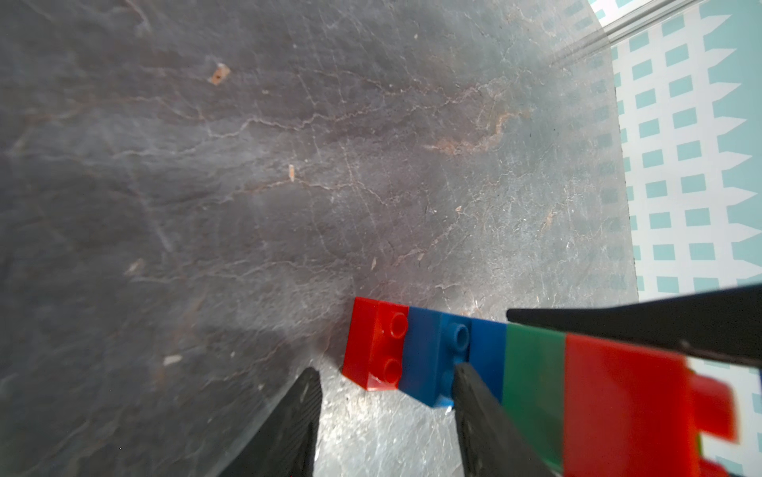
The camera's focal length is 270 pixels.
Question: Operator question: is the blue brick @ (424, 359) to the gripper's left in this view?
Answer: No.

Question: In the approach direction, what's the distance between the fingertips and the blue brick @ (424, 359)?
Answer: 8 millimeters.

